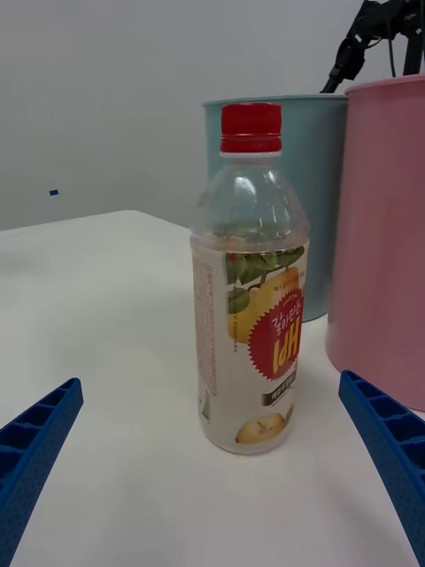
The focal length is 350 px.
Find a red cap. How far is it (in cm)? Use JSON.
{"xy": [241, 127], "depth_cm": 16.4}
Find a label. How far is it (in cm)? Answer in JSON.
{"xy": [248, 323], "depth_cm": 18.8}
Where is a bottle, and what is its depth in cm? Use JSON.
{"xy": [250, 241], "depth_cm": 16.9}
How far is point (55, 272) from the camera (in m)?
0.539
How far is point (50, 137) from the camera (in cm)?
122.2
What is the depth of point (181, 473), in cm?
21.6
